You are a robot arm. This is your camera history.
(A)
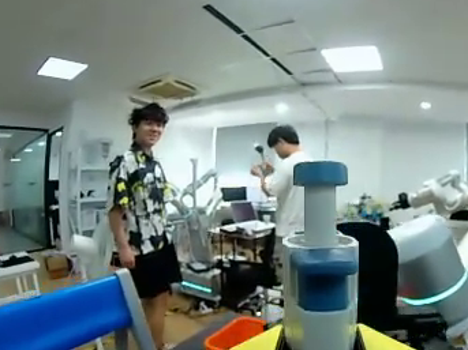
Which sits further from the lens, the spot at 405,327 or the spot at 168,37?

spot at 168,37

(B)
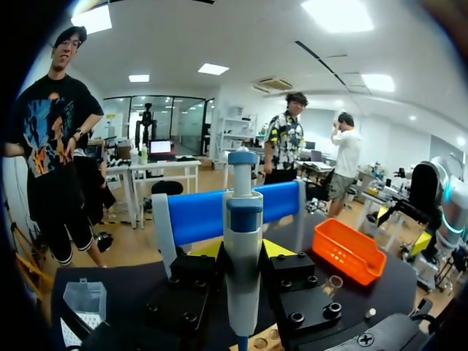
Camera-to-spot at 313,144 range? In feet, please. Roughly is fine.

17

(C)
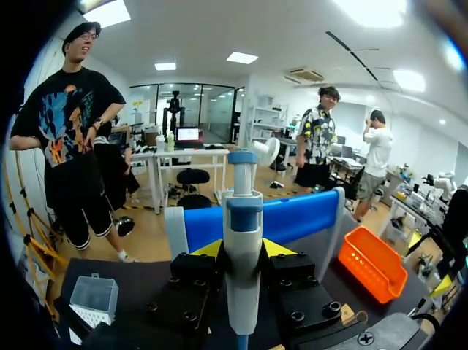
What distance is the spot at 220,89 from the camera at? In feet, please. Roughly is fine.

16

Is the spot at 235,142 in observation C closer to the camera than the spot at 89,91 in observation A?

no

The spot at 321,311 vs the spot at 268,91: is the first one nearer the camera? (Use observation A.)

yes

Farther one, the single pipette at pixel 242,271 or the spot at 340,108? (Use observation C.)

spot at 340,108

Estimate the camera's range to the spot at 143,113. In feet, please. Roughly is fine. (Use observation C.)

14

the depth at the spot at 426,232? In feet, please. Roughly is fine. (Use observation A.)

1

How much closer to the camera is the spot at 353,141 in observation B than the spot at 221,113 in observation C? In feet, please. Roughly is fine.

12

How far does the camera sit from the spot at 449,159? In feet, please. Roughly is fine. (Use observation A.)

13

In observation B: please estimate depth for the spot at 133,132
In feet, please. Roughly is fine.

14

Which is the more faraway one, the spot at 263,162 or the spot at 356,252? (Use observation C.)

spot at 263,162

